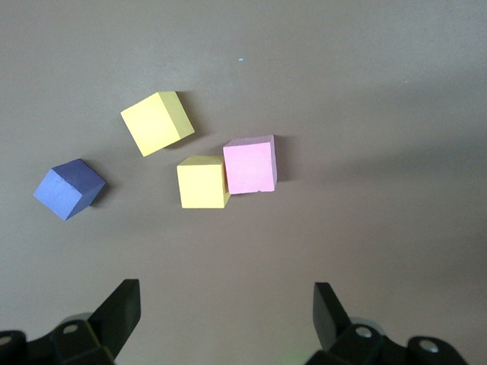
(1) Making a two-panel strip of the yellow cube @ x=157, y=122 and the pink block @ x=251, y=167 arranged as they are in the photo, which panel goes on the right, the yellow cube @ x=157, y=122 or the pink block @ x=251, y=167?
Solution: The pink block.
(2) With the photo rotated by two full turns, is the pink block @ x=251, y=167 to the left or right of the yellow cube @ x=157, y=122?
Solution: Right.
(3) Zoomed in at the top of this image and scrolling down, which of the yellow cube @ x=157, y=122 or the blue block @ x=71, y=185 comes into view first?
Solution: The yellow cube.
